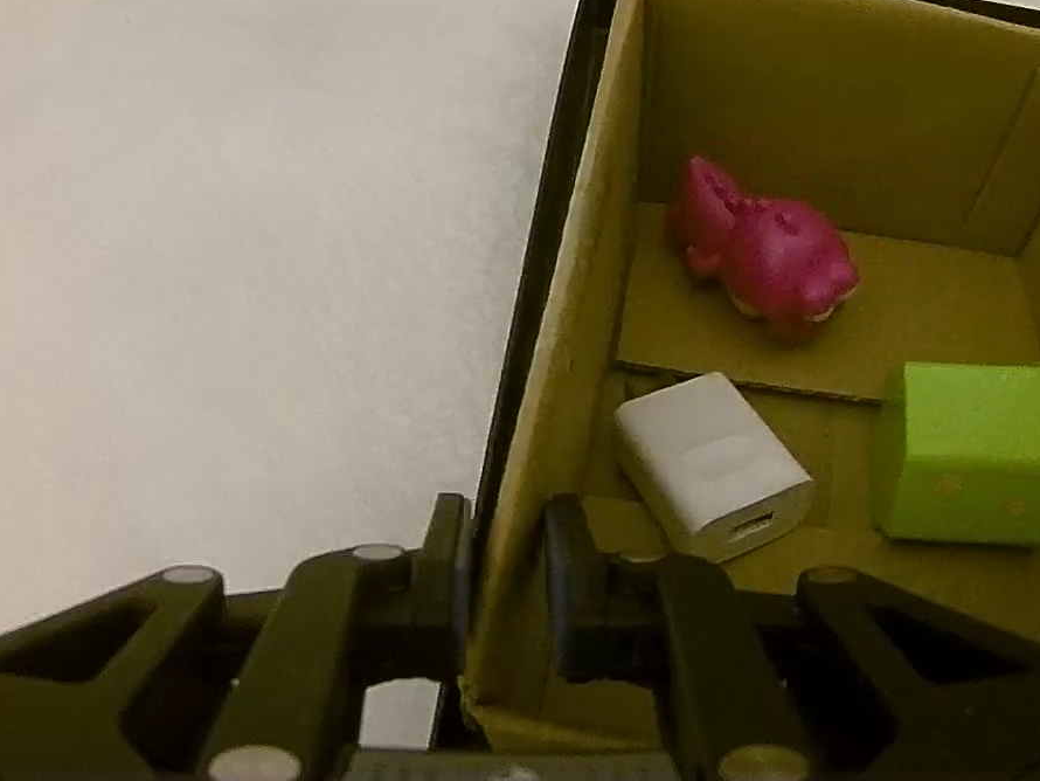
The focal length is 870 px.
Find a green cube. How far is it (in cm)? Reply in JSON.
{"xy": [977, 456], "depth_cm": 18.3}
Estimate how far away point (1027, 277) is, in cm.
24.8
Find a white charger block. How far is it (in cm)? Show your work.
Location: (713, 462)
Opposite edges: (660, 389), (763, 544)
Size in pixels = sqrt((763 - 660)^2 + (544 - 389)^2) = 186 px
Real size: about 4.8 cm
Distance from the camera = focal length * real size / size in pixels = 870 * 4.8 / 186 = 22.5 cm
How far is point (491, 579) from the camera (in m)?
0.129
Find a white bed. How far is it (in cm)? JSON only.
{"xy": [50, 111], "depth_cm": 37.9}
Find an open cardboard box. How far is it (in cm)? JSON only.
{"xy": [589, 251], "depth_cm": 17.4}
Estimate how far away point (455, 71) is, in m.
0.362
